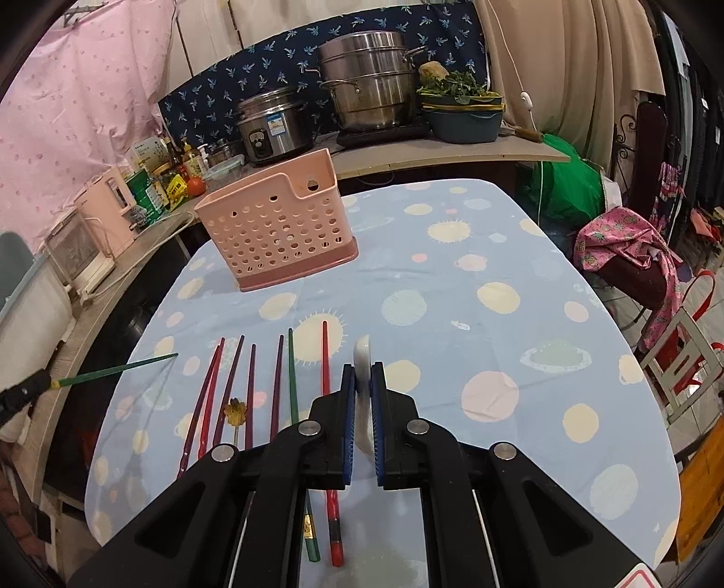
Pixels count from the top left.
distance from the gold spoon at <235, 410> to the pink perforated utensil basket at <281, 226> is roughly 21.8 cm
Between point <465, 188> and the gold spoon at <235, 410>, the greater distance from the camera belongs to point <465, 188>.
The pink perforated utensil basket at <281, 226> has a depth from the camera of 32.6 cm.
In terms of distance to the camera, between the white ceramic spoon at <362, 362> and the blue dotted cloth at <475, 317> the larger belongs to the blue dotted cloth.
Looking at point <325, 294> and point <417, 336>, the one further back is point <325, 294>.
